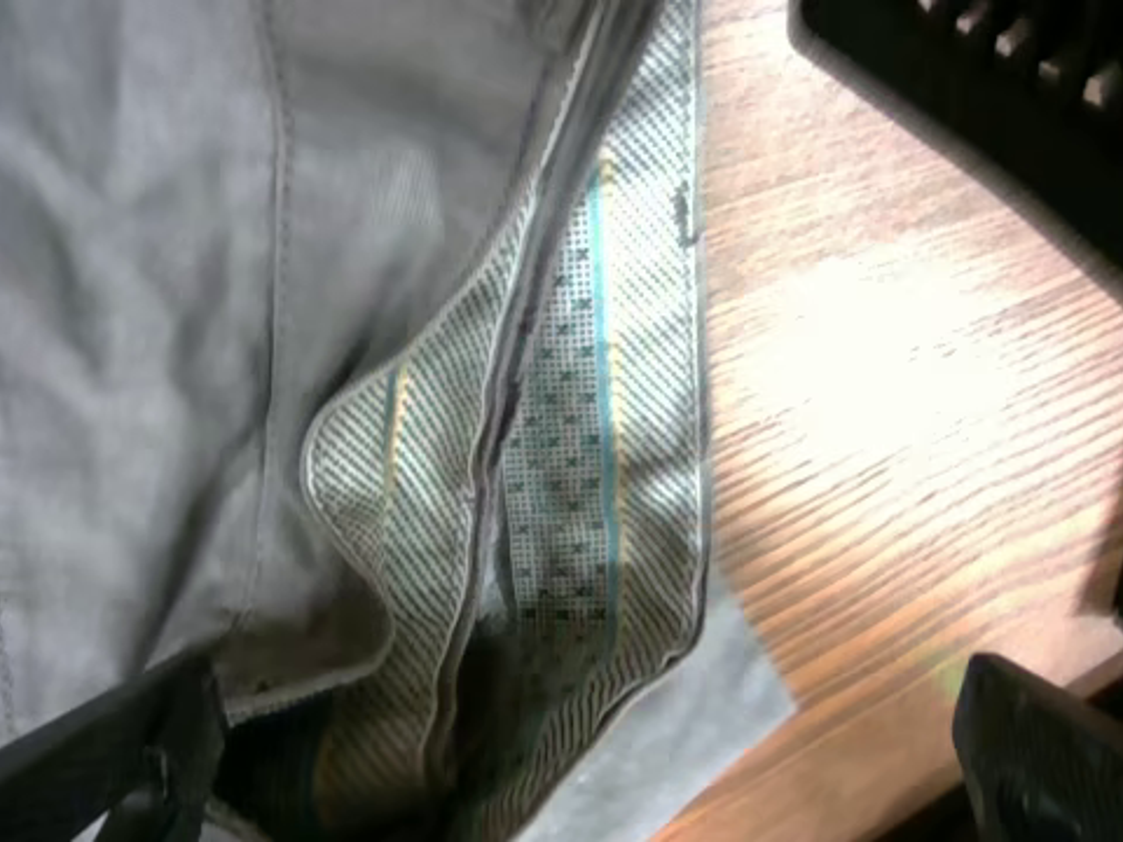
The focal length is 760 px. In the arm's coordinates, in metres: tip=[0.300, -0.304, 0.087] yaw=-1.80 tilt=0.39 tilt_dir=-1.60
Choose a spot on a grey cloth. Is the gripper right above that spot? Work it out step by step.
Grey cloth: pixel (104, 279)
Spot straight below the gripper: (450, 442)
Gap right in the picture: about -0.061 m
Gap up in the picture: about 0.039 m
Picture right, in the arm's axes = (cos(yaw), sin(yaw)) = (cos(-1.80), sin(-1.80)) = (-0.227, -0.974)
Picture up, in the arm's axes = (-sin(yaw), cos(yaw)) = (0.974, -0.227)
Move = gap right * picture right + gap up * picture up = -0.061 * (-0.227, -0.974) + 0.039 * (0.974, -0.227) = (0.052, 0.051) m
New position = tip + move = (0.300, -0.304) + (0.052, 0.051) = (0.352, -0.253) m
Distance to move = sqrt(0.052^2 + 0.051^2) = 0.073 m
Lined up (within 0.02 m)? 0.073 >= 0.02, so no
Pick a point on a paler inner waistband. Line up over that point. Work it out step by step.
Paler inner waistband: pixel (546, 468)
Spot straight below the gripper: (450, 442)
Gap right in the picture: about 0.023 m
Gap up in the picture: about -0.012 m
Picture right, in the arm's axes = (cos(yaw), sin(yaw)) = (cos(-1.80), sin(-1.80)) = (-0.227, -0.974)
Picture up, in the arm's axes = (-sin(yaw), cos(yaw)) = (0.974, -0.227)
Move = gap right * picture right + gap up * picture up = 0.023 * (-0.227, -0.974) + (-0.012) * (0.974, -0.227) = (-0.017, -0.020) m
New position = tip + move = (0.300, -0.304) + (-0.017, -0.020) = (0.283, -0.324) m
Distance to move = sqrt((-0.017)^2 + (-0.020)^2) = 0.026 m
Already lined up (within 0.02 m)? 0.026 >= 0.02, so no
